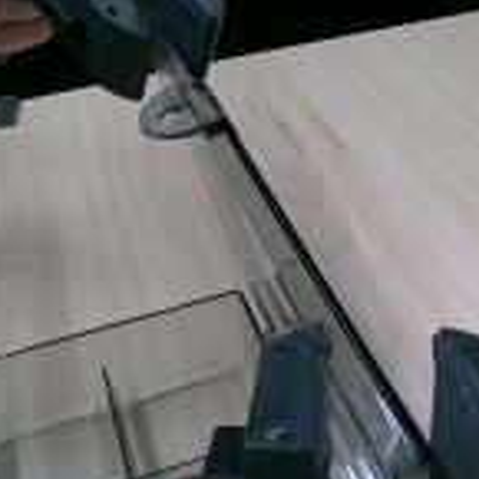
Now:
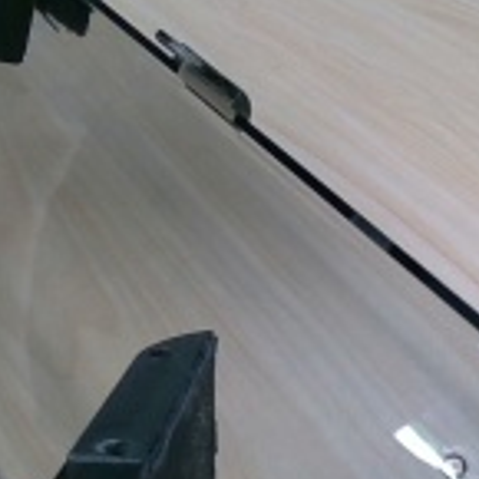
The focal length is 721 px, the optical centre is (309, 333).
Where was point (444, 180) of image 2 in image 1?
out of view
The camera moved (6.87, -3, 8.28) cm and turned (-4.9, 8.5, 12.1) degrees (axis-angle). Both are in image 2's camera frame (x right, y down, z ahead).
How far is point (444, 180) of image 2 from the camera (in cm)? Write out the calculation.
In image 1: out of view, so can't triangulate
Estimated depth ≈ 29.1 cm
